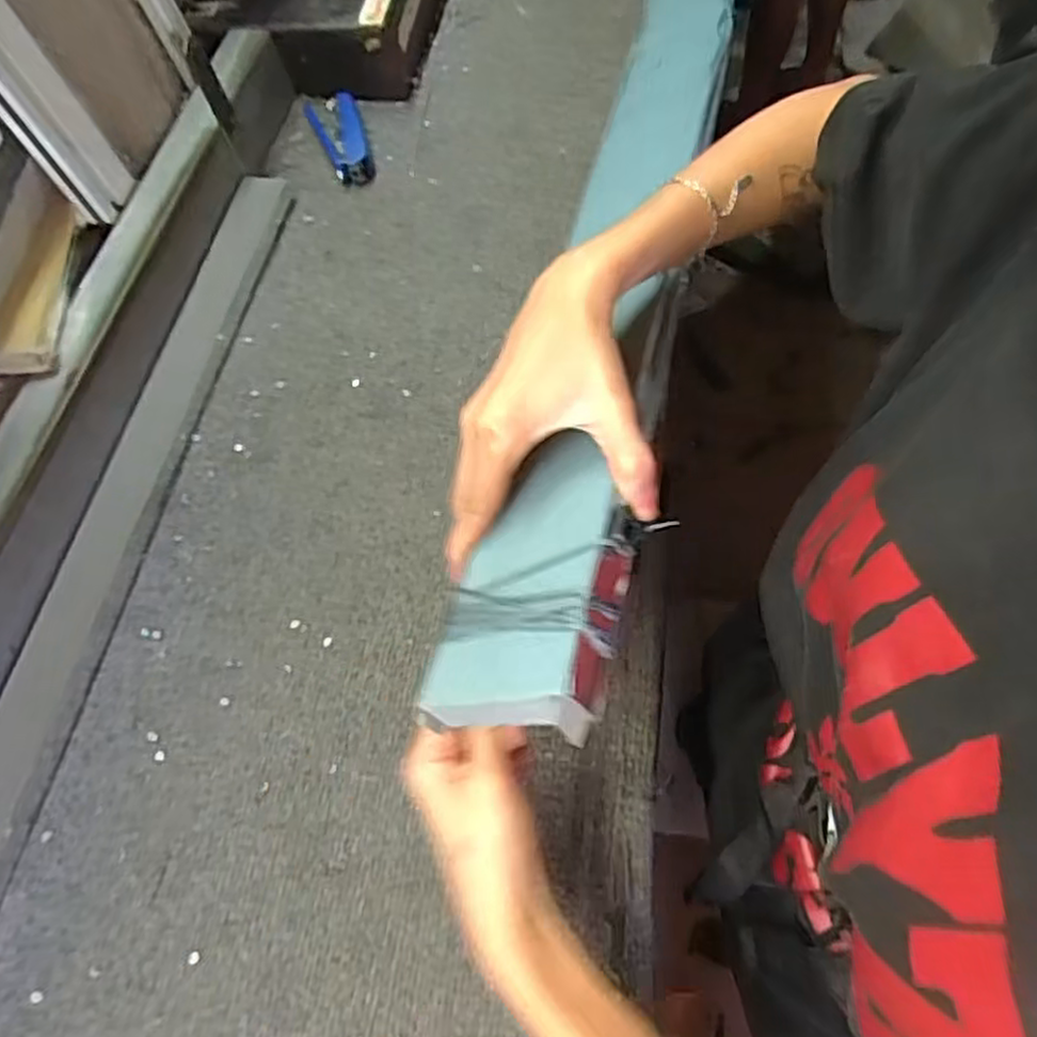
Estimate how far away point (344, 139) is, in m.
0.734
